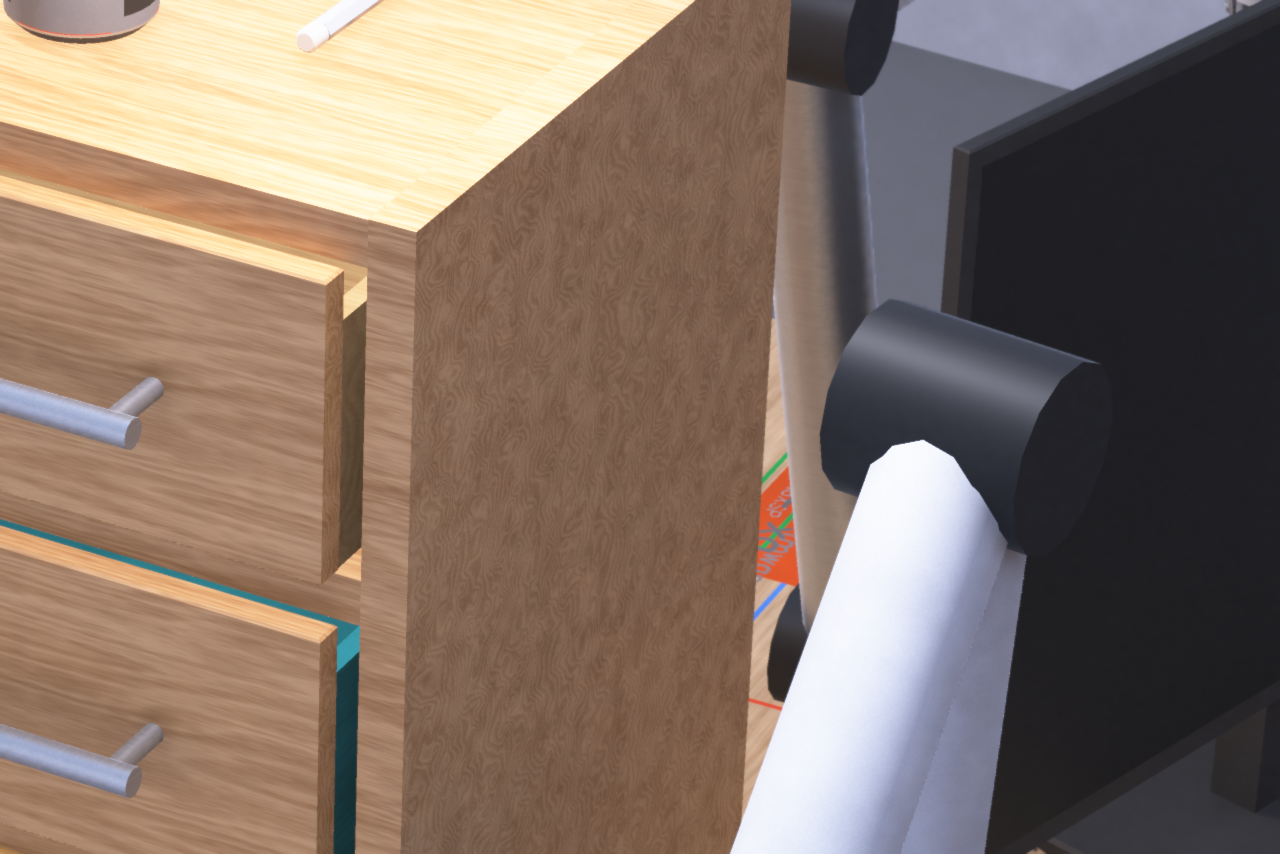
- Give me the depth of point (193,848).
A. 1.7 feet B. 3.3 feet C. 6.4 feet D. 12.2 feet
- C
- Give the depth of point (842,761) relative to the camera.
A. 5.6 feet B. 12.0 feet C. 2.6 feet D. 25.9 feet
- A
- What's the distance from my viewpoint to point (1208,363)?
A. 7.7 feet B. 4.0 feet C. 27.8 feet D. 14.6 feet
- A
- Checking: how far is point (193,848) from point (815,543)?
A. 0.7 feet B. 1.1 feet C. 1.7 feet
- C
- What's the length of the vector from point (1208,363) to point (824,130)?
A. 0.3 feet B. 0.5 feet C. 0.7 feet D. 0.2 feet
- C
- How far away from the viewer does point (815,543) sit?
A. 7.8 feet B. 12.3 feet C. 19.4 feet
- A
